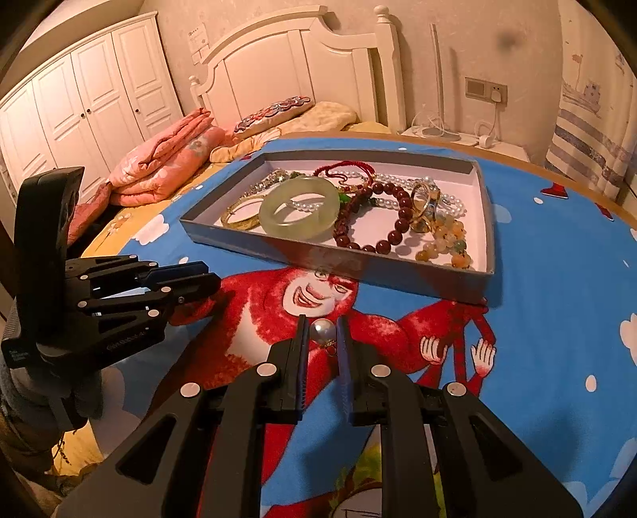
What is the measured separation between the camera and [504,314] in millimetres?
129

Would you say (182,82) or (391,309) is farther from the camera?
(182,82)

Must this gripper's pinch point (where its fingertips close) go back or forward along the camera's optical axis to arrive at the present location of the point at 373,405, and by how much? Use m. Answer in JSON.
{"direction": "back", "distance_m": 0.064}

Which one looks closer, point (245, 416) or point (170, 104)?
point (245, 416)

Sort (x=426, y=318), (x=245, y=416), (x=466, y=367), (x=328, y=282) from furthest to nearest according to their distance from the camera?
(x=328, y=282), (x=426, y=318), (x=466, y=367), (x=245, y=416)

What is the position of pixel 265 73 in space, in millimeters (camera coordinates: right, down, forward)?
(-303, -1051, 1033)

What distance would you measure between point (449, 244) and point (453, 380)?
3.85 inches

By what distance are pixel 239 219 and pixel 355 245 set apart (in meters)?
0.15

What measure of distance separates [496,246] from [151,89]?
251.6 cm

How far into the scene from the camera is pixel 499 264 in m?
0.16

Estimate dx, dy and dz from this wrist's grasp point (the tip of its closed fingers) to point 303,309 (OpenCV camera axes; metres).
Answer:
(-0.012, -0.005, 0.036)

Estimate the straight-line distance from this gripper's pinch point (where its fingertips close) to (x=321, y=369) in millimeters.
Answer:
26

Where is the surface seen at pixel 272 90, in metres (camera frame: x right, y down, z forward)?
(-0.263, -0.963, 1.106)

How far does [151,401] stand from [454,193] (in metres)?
0.34

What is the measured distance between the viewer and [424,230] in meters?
0.19

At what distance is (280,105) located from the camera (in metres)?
0.86

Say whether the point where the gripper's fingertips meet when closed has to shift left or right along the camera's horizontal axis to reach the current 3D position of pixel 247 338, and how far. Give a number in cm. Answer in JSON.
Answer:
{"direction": "left", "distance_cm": 5.0}

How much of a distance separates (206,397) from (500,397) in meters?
0.14

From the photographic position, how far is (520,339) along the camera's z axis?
11.3 cm

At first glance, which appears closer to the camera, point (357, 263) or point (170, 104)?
point (357, 263)

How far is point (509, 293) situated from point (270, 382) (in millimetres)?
167

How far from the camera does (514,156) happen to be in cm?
59.1

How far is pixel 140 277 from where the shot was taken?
0.513 feet

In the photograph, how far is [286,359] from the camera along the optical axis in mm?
88

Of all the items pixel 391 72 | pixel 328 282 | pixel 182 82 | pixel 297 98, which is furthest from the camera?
pixel 182 82

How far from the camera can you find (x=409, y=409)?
0.06 m

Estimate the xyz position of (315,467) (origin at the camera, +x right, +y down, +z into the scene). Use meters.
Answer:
(-0.002, 0.104, 0.094)
